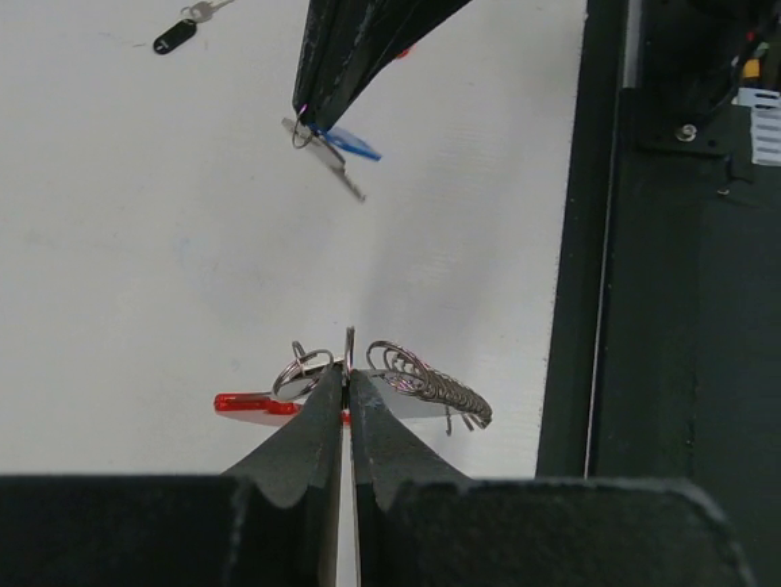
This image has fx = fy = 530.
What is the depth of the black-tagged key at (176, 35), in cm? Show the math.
Physical size: about 4.6 cm
Edge pixels: (156, 50), (194, 23)
Apparent size = sqrt((194 - 156)^2 + (50 - 23)^2) = 47 px
Distance from the camera = focal length * physical size / apparent size = 530 * 4.6 / 47 = 51.9 cm
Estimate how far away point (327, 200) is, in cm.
44.0
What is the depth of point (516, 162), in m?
0.432
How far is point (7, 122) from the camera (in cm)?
50.3
